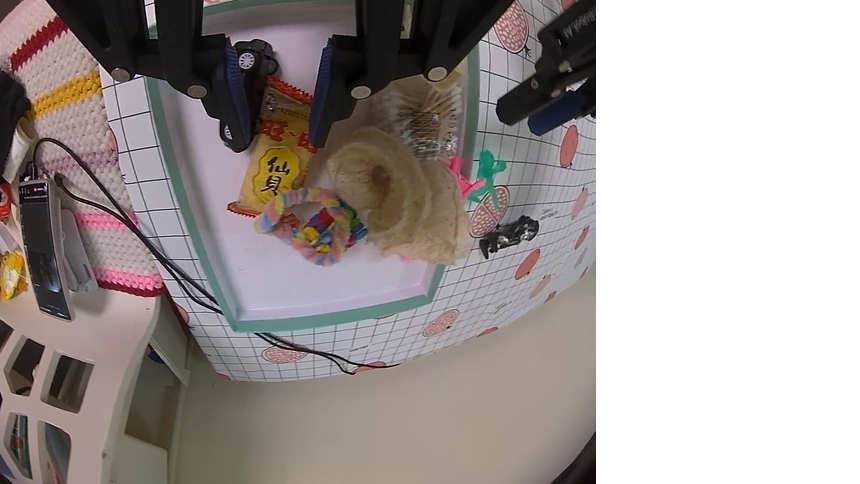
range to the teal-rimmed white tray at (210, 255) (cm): 22
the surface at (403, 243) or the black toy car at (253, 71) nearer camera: black toy car at (253, 71)
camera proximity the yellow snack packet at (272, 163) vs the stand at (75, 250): yellow snack packet
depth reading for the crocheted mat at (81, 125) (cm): 15
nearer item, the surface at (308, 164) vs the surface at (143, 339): surface at (308, 164)
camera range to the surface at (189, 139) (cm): 17
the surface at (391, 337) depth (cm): 36
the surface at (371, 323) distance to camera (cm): 33
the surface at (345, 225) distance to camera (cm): 17
